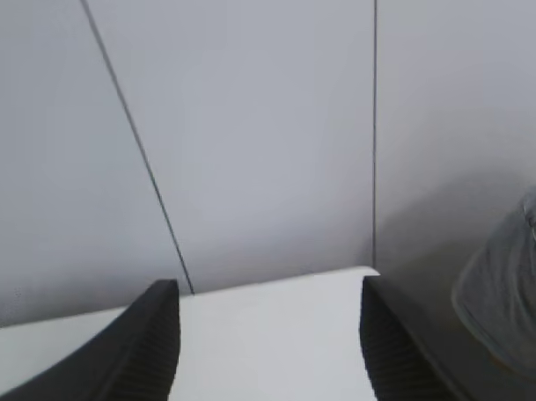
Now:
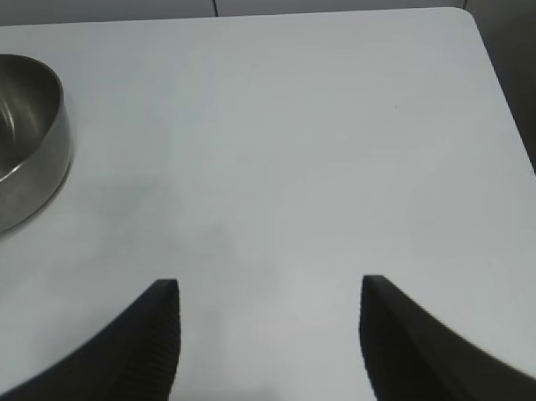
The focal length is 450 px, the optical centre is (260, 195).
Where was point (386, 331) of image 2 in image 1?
on the gripper
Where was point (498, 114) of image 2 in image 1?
hidden
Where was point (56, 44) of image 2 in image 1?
[48, 355]
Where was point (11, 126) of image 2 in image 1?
out of view
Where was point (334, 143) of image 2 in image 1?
out of view
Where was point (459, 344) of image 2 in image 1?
on the gripper
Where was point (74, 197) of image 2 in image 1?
out of view
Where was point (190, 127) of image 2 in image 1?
out of view
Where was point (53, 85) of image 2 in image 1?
out of view
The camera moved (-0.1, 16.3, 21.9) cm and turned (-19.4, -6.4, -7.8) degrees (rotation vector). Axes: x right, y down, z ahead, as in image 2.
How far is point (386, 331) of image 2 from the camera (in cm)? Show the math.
In image 1: it moves with the camera, so can't triangulate
Depth by eye ≈ 10.0 cm
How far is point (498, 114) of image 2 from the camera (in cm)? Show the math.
In image 1: hidden, so can't triangulate
Depth by eye ≈ 51.7 cm
